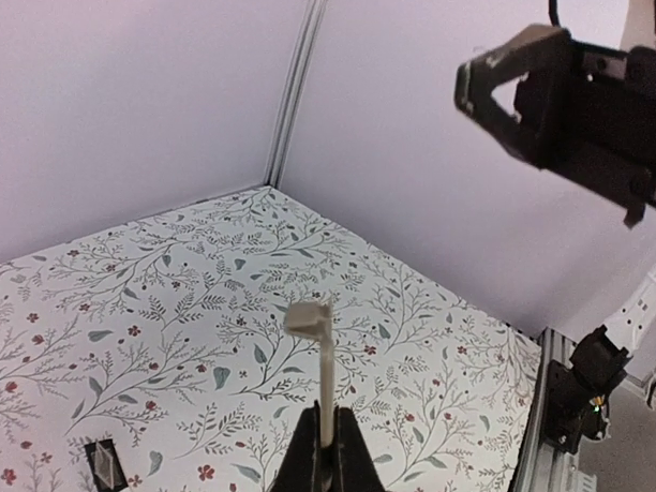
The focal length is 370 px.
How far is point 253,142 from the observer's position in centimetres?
79.2

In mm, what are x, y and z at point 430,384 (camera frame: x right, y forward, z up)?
(140, 466, -190)

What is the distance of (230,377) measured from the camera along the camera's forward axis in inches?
15.48

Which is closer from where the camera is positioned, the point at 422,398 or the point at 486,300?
the point at 422,398

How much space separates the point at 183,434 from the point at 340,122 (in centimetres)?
67.8

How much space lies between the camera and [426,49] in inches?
24.68

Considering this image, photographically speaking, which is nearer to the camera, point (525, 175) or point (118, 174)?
point (118, 174)

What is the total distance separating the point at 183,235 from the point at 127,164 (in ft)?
0.522

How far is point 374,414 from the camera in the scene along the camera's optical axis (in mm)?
402

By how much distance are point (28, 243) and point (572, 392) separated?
85.9cm

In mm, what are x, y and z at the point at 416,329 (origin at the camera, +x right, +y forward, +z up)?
(140, 560, -133)

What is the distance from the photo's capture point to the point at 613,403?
492 millimetres

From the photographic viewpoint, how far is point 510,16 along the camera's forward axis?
517mm

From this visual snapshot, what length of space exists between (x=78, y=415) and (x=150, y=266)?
0.265 meters

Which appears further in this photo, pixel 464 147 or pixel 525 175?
pixel 464 147

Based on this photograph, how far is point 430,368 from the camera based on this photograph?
49.2cm

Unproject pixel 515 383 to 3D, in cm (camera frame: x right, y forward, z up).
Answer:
(29.5, 50.1, -21.8)

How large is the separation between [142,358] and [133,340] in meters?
0.030

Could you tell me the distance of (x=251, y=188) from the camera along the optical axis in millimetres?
864

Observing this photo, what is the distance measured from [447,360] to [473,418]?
107 mm

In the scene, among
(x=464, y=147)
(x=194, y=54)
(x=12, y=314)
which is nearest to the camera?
(x=12, y=314)

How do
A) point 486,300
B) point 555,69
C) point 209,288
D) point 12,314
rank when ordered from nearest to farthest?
1. point 555,69
2. point 12,314
3. point 209,288
4. point 486,300

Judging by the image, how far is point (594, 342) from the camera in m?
0.405
